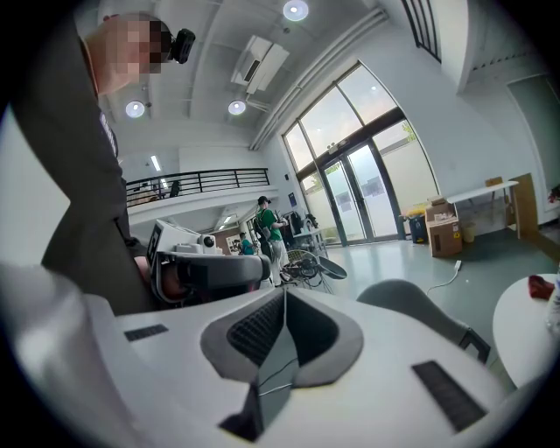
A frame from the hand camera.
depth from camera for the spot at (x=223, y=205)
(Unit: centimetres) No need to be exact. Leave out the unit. 379
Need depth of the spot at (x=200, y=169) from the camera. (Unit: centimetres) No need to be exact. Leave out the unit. 376
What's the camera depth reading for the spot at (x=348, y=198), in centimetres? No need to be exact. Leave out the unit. 313
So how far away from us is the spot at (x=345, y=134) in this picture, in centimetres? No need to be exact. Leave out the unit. 271
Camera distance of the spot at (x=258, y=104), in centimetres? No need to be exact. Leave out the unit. 330
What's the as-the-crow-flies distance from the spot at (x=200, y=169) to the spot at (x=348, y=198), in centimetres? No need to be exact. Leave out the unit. 458
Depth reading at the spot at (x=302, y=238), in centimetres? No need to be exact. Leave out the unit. 345
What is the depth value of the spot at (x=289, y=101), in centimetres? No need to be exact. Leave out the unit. 299
